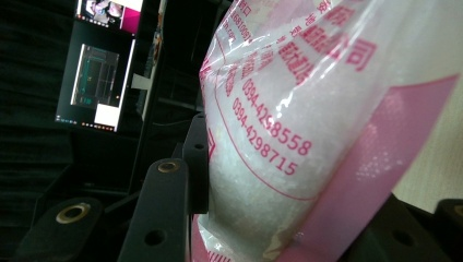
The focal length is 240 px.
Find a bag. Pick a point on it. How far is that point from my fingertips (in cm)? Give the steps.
Where the fingertips would meet: at (251, 146), depth ≈ 11.4 cm
Bag: at (305, 126), depth ≈ 5.9 cm
Ahead = object depth − fingertip depth = 5.9 − 11.4 = -5.5 cm
Right of the fingertips ≈ 0.9 cm
Down from the fingertips ≈ -0.9 cm
Straight-line distance = √(ahead² + right² + down²) = √((-5.5)² + 0.9² + (-0.9)²) = 5.6 cm
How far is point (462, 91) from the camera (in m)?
0.150
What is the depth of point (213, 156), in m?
0.080
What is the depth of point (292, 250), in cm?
7.3
